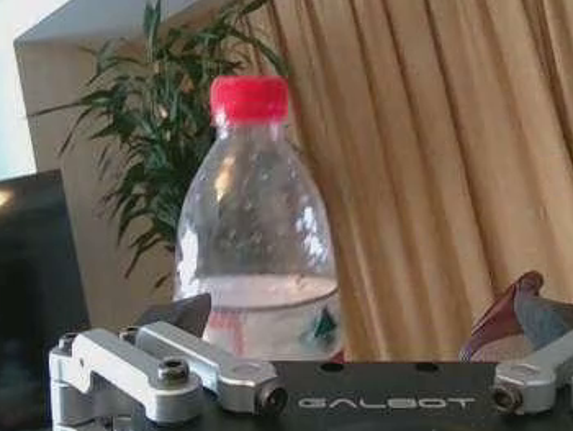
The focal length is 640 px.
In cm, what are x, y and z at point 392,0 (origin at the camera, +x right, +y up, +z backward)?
(42.7, 86.8, -250.4)

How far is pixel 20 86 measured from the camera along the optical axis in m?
2.742

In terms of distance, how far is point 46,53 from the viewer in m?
2.840

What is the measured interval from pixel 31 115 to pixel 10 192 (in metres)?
0.336

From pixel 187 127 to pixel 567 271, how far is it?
1412mm

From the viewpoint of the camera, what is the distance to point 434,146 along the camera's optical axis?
246.4 cm

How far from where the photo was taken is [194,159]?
83.74 inches

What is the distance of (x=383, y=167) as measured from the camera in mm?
2604

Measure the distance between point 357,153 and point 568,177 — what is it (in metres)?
0.869

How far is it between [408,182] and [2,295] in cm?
156.3

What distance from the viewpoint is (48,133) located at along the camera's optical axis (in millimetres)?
2788

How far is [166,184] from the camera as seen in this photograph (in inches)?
85.92

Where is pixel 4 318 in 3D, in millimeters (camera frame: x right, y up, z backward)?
(-993, -360, -2374)

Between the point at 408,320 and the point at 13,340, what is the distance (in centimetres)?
147.7

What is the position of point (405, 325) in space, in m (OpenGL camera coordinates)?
(0.487, -0.444, -2.630)

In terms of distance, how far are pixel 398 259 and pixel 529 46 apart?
980 mm

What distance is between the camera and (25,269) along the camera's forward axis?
95.61 inches

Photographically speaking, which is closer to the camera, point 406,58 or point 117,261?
point 406,58

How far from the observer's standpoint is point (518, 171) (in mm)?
2283

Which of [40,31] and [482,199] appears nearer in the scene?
[482,199]
